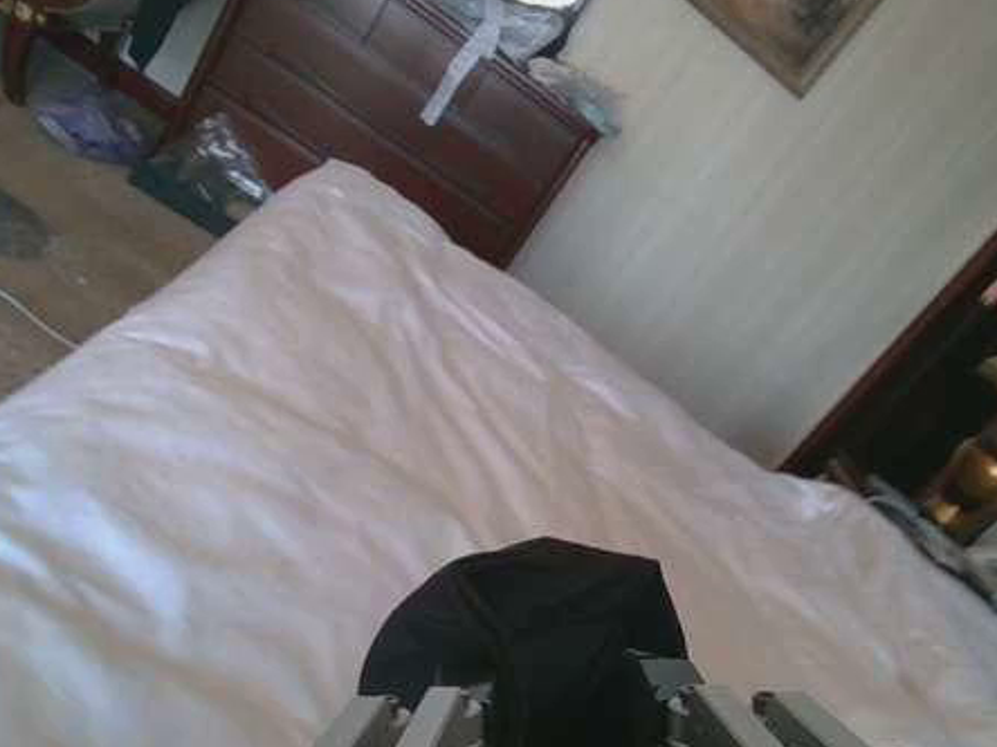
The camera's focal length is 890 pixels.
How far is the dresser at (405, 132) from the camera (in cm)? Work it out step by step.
True size ≈ 111.5 cm
Opposite edges: (240, 9), (533, 228)
Apparent size = √((533 − 240)² + (228 − 9)²) = 366 px
Distance from the camera = focal length × true size ÷ apparent size = 890 × 111.5 ÷ 366 = 271.1 cm
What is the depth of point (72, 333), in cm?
180.2
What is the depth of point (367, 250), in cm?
120.1
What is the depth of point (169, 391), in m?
0.649
